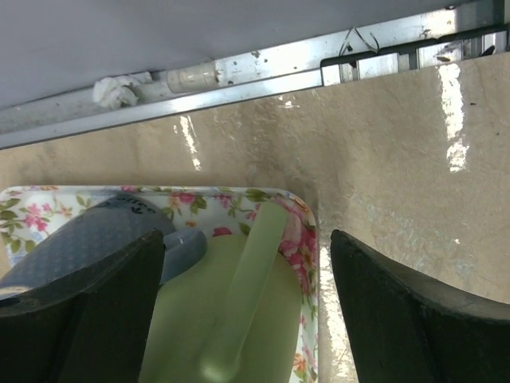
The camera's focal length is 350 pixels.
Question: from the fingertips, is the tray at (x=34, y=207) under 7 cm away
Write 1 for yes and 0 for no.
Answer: 0

